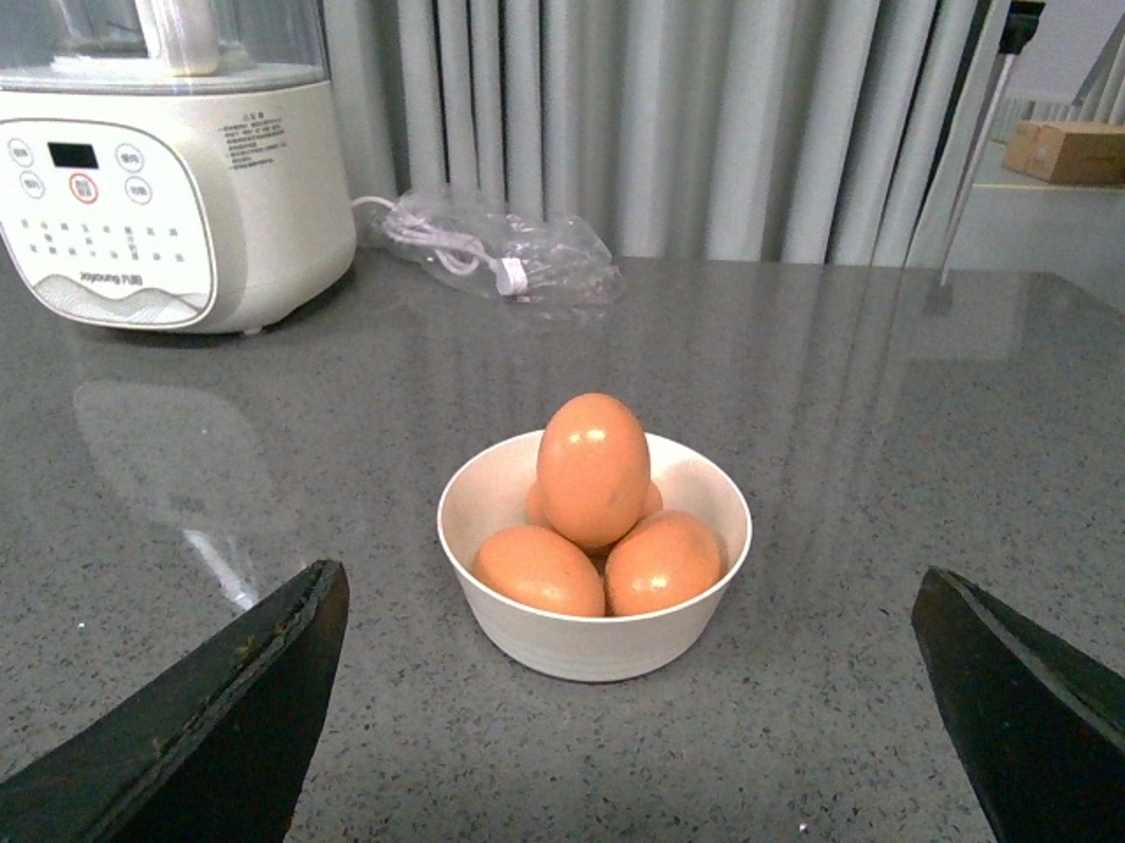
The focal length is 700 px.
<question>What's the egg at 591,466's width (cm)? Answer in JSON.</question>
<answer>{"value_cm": 4}</answer>
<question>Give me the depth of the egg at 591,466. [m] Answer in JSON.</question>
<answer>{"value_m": 0.25}</answer>
